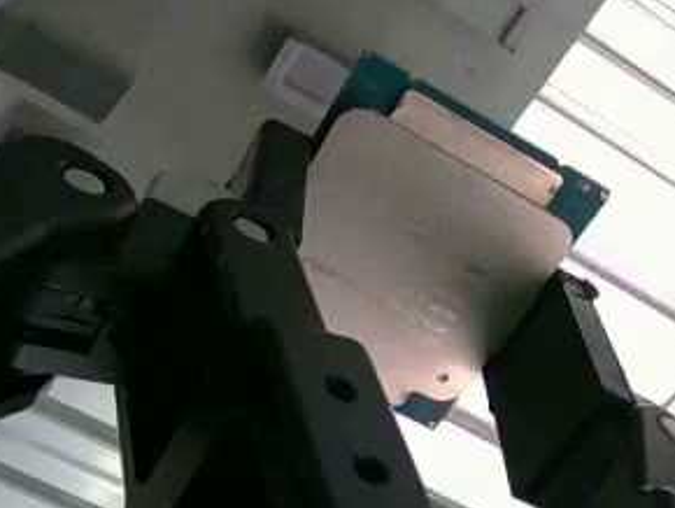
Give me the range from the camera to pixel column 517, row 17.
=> 266 millimetres
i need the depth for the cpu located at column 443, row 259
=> 143 millimetres
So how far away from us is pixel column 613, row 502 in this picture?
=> 107 millimetres
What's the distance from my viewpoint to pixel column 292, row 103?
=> 290 millimetres
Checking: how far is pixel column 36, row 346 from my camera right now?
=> 102 millimetres
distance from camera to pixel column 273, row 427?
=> 80 millimetres
